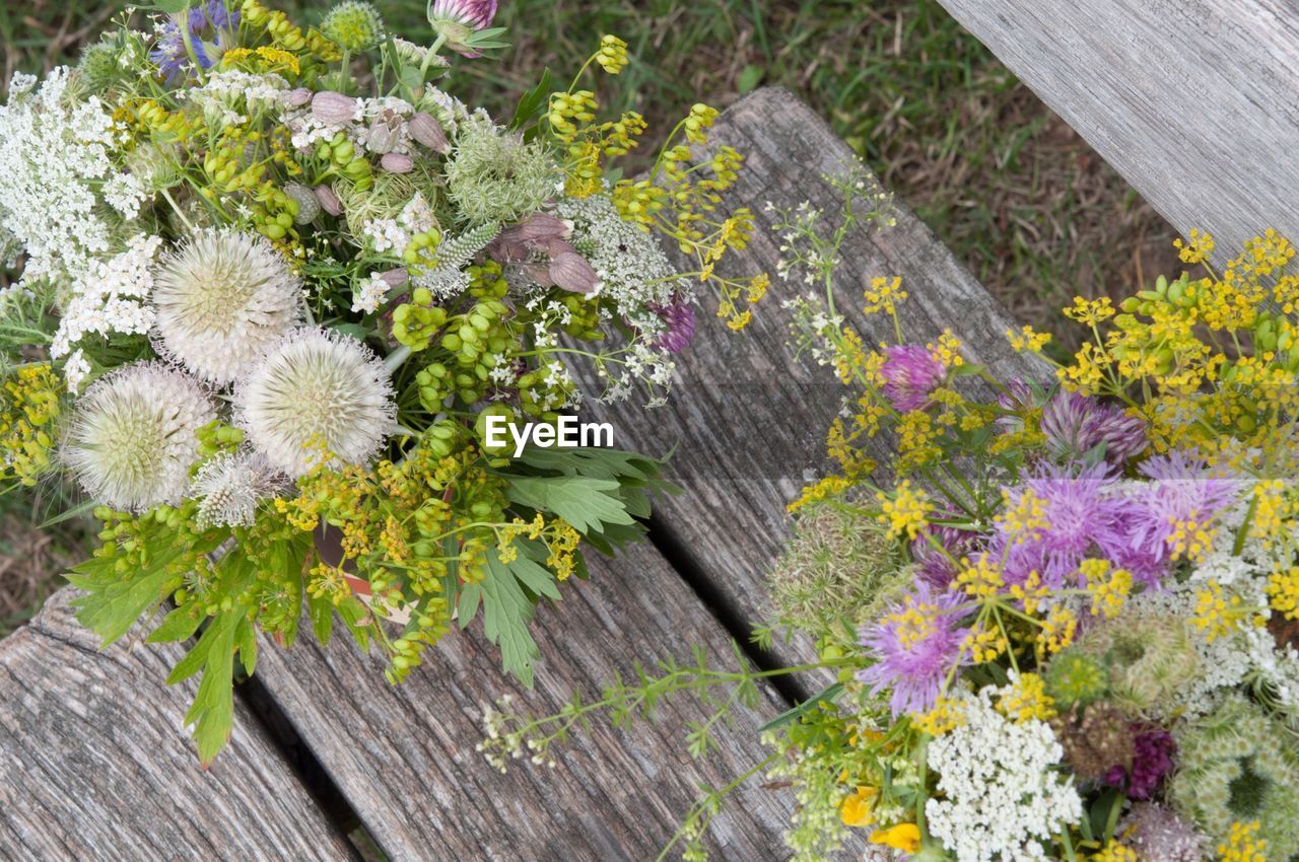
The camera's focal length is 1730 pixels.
How far from the purple thistle flower at pixel (1066, 523) is the white flower cluster at pixel (622, 259)?
[A] 17.4 cm
[B] 78.8 cm
[C] 37.0 cm
[D] 8.2 cm
[A] 17.4 cm

From the camera, how far is the purple thistle flower at pixel (1066, 523)?
[A] 25.6 cm
[B] 52.6 cm
[C] 12.4 cm
[B] 52.6 cm

Work out how far the white flower cluster at pixel (622, 259) is from the camera's viewpoint.
[A] 95.6 cm
[B] 59.3 cm
[B] 59.3 cm

From the image, estimate how long the purple thistle flower at pixel (1066, 523) really is.
[A] 4.3 cm
[B] 9.0 cm
[C] 6.2 cm
[A] 4.3 cm

